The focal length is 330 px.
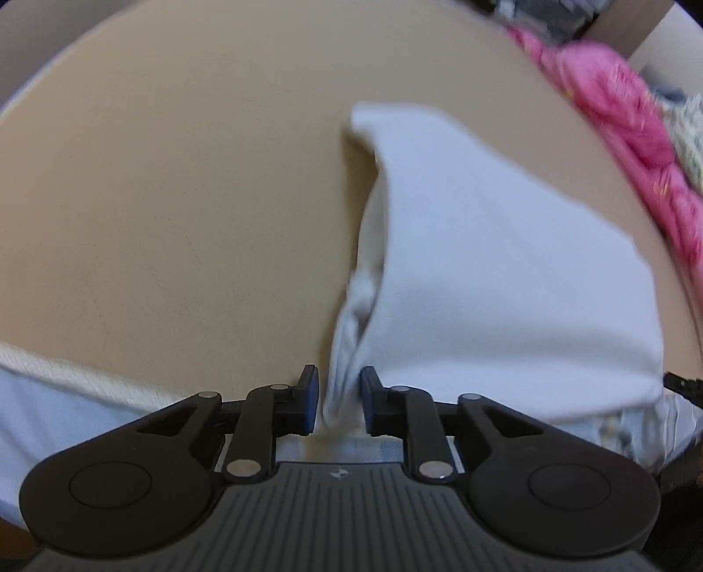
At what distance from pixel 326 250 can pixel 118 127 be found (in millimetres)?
209

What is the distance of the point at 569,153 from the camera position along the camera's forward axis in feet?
1.67

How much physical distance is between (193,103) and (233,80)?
2.20 inches

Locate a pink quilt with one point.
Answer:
(636, 131)

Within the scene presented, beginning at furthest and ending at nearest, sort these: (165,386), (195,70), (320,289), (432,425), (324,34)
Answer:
(324,34)
(195,70)
(320,289)
(165,386)
(432,425)

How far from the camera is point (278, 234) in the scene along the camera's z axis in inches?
7.98

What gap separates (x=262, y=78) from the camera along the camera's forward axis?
0.880 feet

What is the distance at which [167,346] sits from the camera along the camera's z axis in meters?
0.15

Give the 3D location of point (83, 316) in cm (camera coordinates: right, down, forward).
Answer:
(-15.2, 1.2, 14.2)

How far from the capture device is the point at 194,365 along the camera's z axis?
0.16m

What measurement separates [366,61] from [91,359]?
43.8cm

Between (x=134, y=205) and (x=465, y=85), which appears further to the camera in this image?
(x=465, y=85)

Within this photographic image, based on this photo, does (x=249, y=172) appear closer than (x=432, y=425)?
No

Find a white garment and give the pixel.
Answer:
(505,263)

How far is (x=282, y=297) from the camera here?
0.19 m

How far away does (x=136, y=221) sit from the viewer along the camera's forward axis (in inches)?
6.87

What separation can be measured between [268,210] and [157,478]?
0.600 ft

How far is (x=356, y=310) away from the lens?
0.17 meters

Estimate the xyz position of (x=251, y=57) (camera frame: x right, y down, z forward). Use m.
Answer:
(-0.106, -0.264, 0.282)
